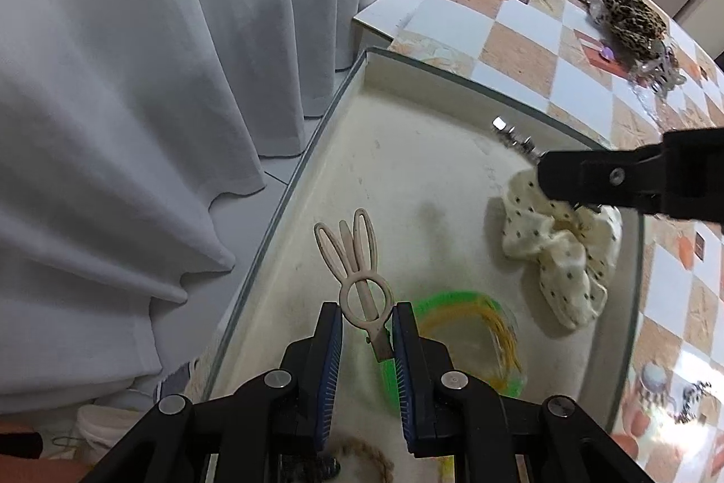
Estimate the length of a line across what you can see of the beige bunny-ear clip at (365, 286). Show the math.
Real size ≈ 1.8 cm
Edge pixels: (338, 296), (385, 280)
Size in pixels = √((385 - 338)² + (296 - 280)²) = 50 px
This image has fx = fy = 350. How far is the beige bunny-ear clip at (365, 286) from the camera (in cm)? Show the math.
Depth = focal length × real size / size in pixels = 350 × 1.8 / 50 = 12.6 cm
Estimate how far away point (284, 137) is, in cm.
73.2
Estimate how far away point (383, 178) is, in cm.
20.2
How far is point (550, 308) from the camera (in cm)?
18.5
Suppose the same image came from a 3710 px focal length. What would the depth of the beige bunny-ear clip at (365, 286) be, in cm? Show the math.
Depth = focal length × real size / size in pixels = 3710 × 1.8 / 50 = 133.6 cm
